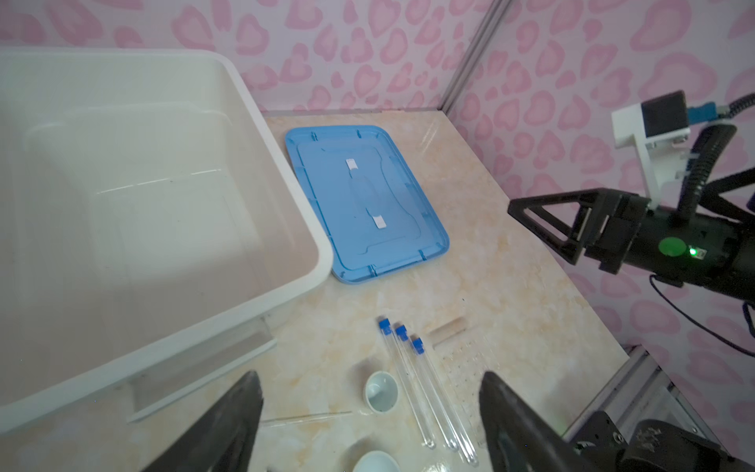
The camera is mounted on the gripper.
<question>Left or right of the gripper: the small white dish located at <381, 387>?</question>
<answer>right</answer>
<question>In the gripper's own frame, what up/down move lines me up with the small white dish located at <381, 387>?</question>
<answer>down 23.5 centimeters</answer>
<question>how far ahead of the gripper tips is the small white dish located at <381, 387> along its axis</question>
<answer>approx. 16.5 centimeters</answer>
